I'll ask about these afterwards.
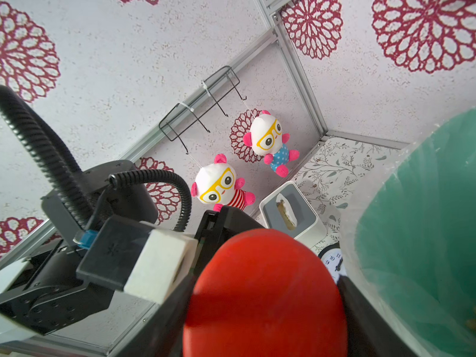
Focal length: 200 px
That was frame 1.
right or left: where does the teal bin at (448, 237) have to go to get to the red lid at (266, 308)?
Left.

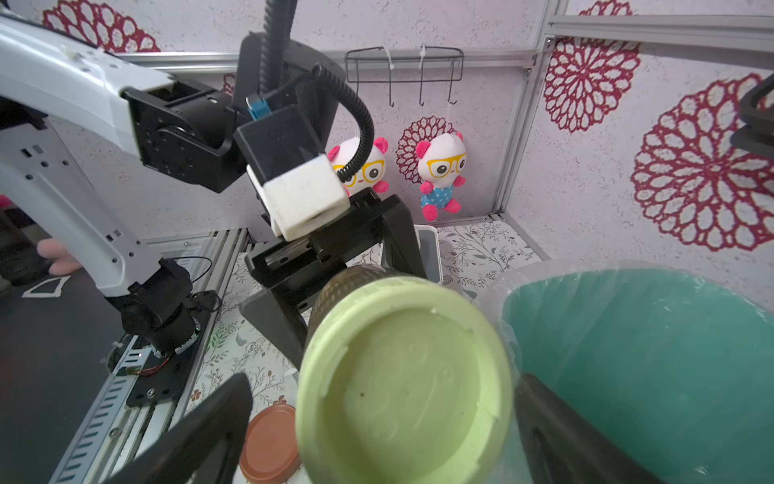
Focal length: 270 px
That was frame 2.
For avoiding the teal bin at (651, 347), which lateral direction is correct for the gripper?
Left.

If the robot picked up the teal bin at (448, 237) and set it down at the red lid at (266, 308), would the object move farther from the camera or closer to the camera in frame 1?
Closer.

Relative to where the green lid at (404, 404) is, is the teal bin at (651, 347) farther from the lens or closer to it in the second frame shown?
Farther.

